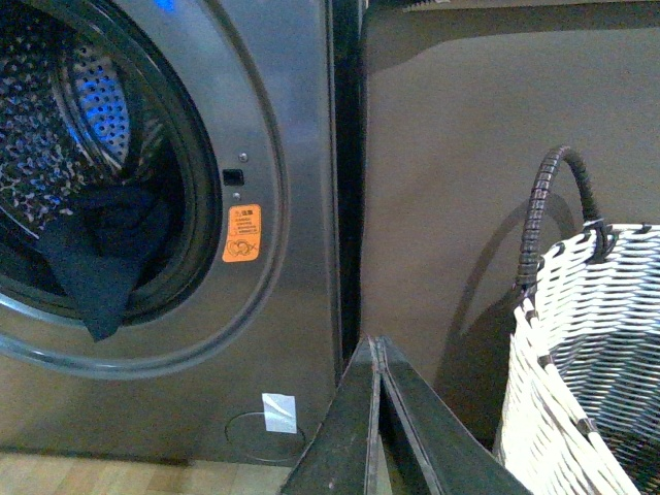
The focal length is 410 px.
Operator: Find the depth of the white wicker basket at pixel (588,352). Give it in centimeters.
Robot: 42.6
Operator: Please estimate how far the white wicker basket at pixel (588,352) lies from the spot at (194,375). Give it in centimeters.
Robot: 44.2
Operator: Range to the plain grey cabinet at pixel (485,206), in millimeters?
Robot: 370
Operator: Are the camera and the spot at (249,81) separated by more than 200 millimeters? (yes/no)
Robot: yes
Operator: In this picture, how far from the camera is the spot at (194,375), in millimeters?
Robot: 495
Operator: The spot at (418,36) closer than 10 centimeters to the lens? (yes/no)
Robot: no
